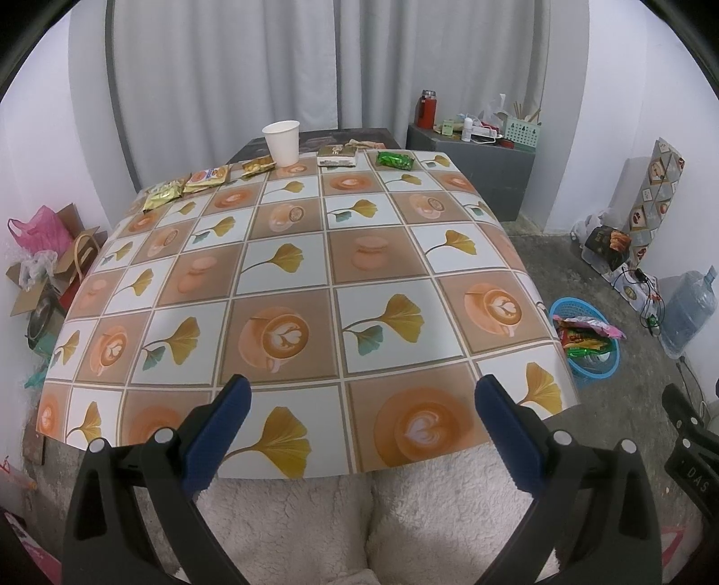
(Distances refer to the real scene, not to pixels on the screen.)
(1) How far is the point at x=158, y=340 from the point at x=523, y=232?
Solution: 147.0 cm.
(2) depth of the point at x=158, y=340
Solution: 20.6 cm.
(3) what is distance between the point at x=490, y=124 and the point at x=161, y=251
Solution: 137.8 cm.
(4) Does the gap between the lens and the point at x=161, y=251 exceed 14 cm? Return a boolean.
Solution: True
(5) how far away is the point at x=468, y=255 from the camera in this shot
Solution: 28.5 cm.
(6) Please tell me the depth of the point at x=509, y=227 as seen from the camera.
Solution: 121.8 cm.
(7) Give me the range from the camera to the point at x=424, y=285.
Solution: 25.4 cm.
